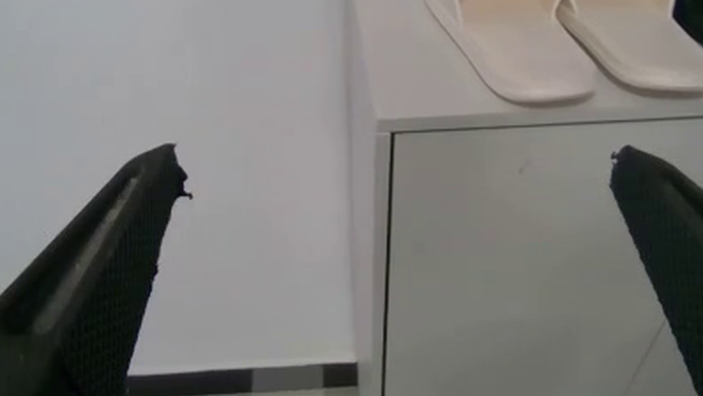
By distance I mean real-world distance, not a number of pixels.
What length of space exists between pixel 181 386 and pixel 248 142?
0.550m

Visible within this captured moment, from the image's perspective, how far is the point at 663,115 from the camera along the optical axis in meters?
0.384

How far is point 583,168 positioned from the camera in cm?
40.6

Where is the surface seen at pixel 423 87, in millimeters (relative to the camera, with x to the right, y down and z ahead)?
(48, -75, 386)

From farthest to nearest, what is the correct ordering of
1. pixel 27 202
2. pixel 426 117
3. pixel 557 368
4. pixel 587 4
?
pixel 27 202 > pixel 557 368 > pixel 587 4 > pixel 426 117

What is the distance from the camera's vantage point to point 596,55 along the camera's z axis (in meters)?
0.410

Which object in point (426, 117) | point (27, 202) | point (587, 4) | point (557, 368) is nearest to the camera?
point (426, 117)

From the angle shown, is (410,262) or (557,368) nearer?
(410,262)

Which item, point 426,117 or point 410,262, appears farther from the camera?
point 410,262

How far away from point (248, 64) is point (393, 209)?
34.1 centimetres

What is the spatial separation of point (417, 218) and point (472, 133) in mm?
79

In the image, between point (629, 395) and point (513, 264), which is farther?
point (629, 395)

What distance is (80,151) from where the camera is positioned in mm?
721

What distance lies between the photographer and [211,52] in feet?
2.148

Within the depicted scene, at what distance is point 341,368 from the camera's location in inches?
41.36

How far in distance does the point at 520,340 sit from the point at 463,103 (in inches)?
10.77

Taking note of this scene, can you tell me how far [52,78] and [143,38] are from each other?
0.122m

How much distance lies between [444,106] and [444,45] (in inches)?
3.34

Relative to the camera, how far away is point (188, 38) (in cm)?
64.2

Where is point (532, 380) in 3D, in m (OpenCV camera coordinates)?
(0.189, 0.191, 0.601)

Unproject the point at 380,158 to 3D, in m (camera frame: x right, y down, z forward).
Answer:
(0.019, -0.026, 0.375)

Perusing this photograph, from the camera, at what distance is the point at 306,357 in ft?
3.413

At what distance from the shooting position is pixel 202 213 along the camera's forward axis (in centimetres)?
79.8
